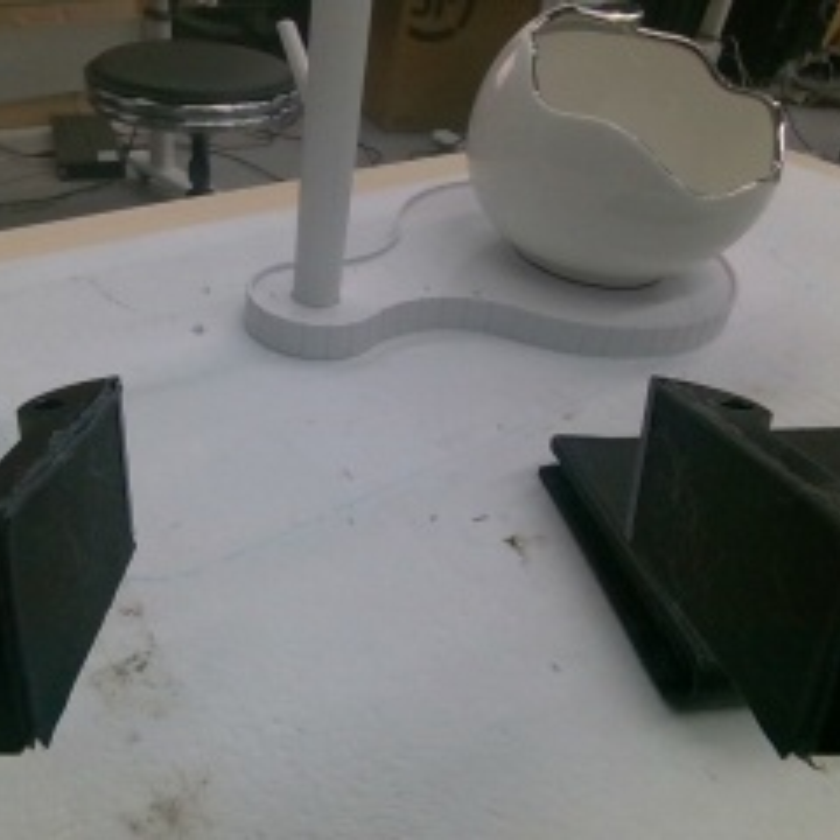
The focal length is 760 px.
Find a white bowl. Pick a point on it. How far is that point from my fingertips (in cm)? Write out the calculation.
Where the fingertips would meet: at (380, 470), depth ~ 11.4 cm
White bowl: at (628, 148), depth ~ 28.5 cm
Ahead = object depth - fingertip depth = 28.5 - 11.4 = 17.1 cm
Right of the fingertips ~ 10.8 cm
Down from the fingertips ~ -11.0 cm
Distance = sqrt(ahead**2 + right**2 + down**2) = sqrt(17.1**2 + 10.8**2 + (-11.0)**2) = 23.0 cm
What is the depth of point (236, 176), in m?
2.11
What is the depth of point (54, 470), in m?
0.08
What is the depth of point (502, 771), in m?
0.18
